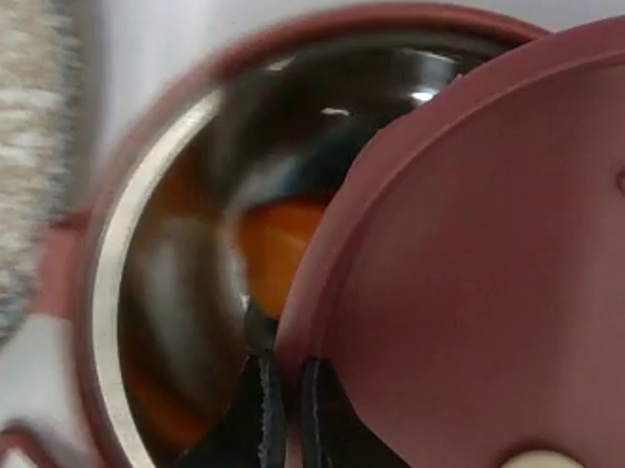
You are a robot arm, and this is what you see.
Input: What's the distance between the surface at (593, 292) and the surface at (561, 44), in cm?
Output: around 4.7 cm
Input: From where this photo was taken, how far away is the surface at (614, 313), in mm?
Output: around 138 mm
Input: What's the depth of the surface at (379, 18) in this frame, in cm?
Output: around 16.7 cm
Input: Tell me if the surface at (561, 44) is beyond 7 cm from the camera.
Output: yes
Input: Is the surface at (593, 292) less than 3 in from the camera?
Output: no
